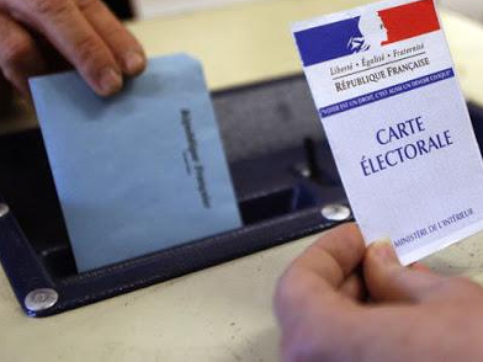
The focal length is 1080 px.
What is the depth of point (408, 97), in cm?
49.3
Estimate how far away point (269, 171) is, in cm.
72.3
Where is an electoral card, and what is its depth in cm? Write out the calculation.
Pixel: (398, 123)
Opposite edges: (356, 8), (442, 246)
Size in pixels = √((442 − 356)² + (246 − 8)²) = 253 px
Physical size ≈ 11.6 cm
Distance = focal length × physical size ÷ size in pixels = 1080 × 11.6 ÷ 253 = 49.5 cm
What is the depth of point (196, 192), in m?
0.623
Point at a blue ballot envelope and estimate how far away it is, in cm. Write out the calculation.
Pixel: (136, 160)
Opposite edges: (74, 72), (185, 241)
Size in pixels = √((185 − 74)² + (241 − 72)²) = 202 px
Physical size ≈ 11.6 cm
Distance = focal length × physical size ÷ size in pixels = 1080 × 11.6 ÷ 202 = 62.0 cm
